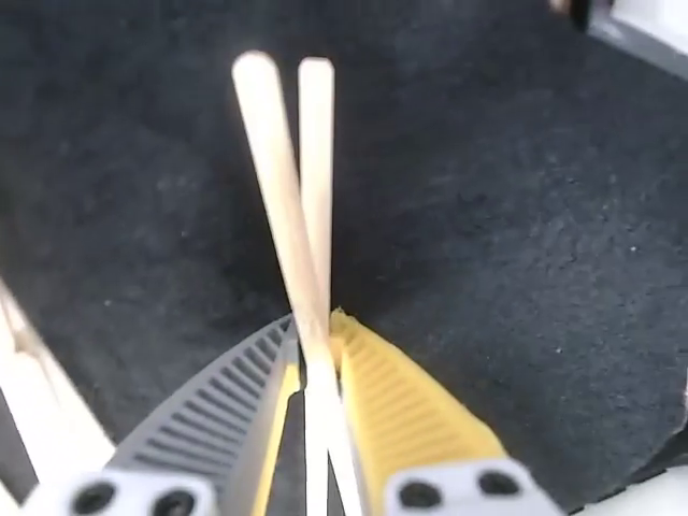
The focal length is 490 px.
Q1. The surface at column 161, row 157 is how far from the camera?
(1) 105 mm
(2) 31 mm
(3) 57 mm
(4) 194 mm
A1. (1)

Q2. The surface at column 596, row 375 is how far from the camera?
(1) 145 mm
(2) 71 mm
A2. (1)

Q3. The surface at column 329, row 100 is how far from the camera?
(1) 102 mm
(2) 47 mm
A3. (1)

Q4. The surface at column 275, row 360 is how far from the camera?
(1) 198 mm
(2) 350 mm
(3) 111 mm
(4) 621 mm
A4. (3)

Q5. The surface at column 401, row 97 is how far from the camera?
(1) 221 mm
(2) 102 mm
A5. (2)

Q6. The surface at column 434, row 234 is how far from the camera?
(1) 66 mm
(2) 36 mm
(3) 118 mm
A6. (3)

